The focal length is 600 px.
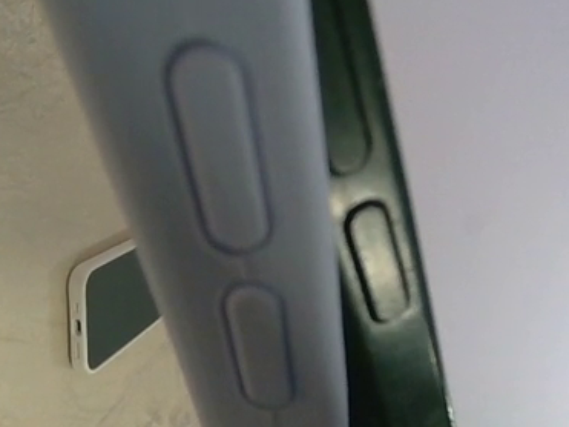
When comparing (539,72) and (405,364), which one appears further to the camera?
(539,72)

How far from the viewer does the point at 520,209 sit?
2.330ft

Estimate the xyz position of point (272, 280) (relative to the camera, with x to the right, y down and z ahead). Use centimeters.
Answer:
(-0.1, 0.5, 4.8)

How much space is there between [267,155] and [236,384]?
0.069ft

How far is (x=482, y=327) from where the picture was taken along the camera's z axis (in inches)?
28.44

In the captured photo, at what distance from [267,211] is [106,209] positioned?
37.7cm

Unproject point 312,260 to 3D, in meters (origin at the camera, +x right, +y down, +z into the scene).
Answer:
(0.002, 0.004, 0.048)

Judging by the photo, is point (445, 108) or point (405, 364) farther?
point (445, 108)

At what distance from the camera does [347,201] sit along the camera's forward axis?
0.172ft

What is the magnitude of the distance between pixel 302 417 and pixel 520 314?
0.72 meters

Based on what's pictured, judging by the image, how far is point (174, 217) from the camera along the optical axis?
1.78 inches

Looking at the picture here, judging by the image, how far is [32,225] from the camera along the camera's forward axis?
33.2 cm

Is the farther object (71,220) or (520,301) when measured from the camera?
(520,301)

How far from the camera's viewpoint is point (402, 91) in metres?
0.74

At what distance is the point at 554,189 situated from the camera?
0.70 meters

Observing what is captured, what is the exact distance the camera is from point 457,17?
72.4 cm

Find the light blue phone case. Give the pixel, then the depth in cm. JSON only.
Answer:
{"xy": [235, 209], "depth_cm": 4.5}

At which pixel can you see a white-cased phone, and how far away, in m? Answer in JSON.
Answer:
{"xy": [112, 304], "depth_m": 0.406}
